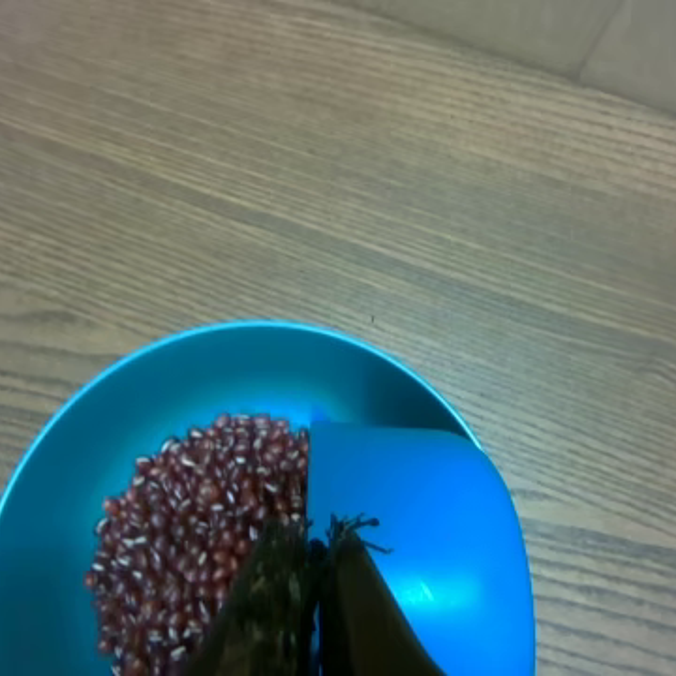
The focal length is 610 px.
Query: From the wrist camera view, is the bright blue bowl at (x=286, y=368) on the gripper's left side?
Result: Yep
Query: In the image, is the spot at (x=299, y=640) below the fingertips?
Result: Yep
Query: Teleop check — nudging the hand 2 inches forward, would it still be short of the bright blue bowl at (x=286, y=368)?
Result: Yep
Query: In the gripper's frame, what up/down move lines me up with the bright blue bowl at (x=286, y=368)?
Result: Down 1.5 inches
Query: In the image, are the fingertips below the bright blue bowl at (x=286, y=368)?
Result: Yep
